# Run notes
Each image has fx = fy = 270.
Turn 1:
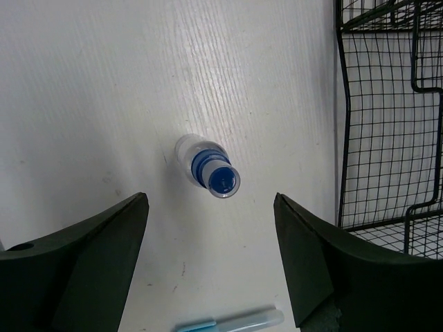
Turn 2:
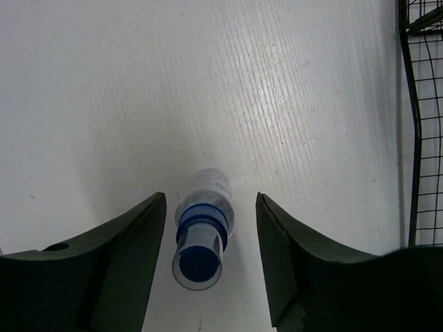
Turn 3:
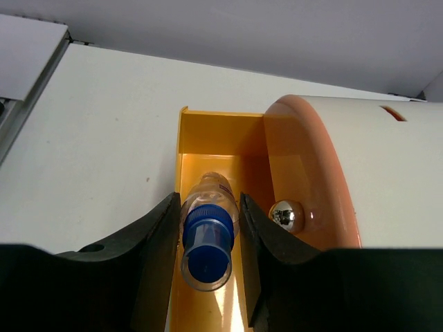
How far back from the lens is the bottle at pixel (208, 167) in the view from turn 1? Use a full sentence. The bottle at pixel (208, 167) in the view from turn 1 appears at a camera distance of 14.4 cm.
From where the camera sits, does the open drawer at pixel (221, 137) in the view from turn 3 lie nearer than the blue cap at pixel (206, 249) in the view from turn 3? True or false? false
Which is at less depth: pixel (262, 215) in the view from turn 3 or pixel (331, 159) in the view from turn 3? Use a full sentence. Weighing pixel (262, 215) in the view from turn 3 against pixel (331, 159) in the view from turn 3 for camera distance, the nearer is pixel (262, 215) in the view from turn 3.
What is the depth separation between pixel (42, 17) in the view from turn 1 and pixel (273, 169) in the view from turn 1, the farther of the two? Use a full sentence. The depth offset of pixel (273, 169) in the view from turn 1 relative to pixel (42, 17) in the view from turn 1 is 6.8 cm.
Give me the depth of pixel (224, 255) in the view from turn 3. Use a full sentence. The camera depth at pixel (224, 255) in the view from turn 3 is 10.5 cm.
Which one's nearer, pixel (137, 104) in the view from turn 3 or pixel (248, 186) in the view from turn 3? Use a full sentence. From the camera's viewpoint, the closer of pixel (137, 104) in the view from turn 3 and pixel (248, 186) in the view from turn 3 is pixel (248, 186) in the view from turn 3.
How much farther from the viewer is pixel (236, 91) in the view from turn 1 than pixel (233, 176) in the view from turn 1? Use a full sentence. Pixel (236, 91) in the view from turn 1 is more remote from the camera than pixel (233, 176) in the view from turn 1 by 12.2 cm.
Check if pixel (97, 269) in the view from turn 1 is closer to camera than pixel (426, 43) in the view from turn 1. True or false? true
